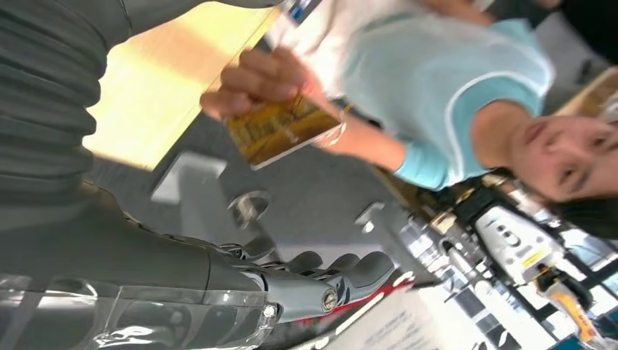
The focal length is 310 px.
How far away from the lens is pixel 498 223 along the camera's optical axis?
64.77 inches

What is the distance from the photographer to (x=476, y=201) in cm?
174.4

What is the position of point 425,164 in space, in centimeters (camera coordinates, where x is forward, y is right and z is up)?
(67.0, 25.0, 3.1)

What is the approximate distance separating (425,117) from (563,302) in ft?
4.139

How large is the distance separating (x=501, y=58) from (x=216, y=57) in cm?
55.9

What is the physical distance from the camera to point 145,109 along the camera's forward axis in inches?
18.83

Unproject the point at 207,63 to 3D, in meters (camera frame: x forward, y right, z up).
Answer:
(0.478, -0.154, 0.177)

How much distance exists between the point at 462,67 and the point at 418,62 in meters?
0.092

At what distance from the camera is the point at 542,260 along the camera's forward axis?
1553 millimetres

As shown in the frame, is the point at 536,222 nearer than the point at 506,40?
No

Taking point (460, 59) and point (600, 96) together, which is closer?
point (460, 59)

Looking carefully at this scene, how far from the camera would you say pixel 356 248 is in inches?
165.46

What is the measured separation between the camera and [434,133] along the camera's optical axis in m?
0.680

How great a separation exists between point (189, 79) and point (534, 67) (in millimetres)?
663

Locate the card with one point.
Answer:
(284, 129)

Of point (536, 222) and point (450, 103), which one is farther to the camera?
point (536, 222)

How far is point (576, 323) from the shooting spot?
1325mm

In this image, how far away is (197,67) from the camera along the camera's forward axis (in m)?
0.473
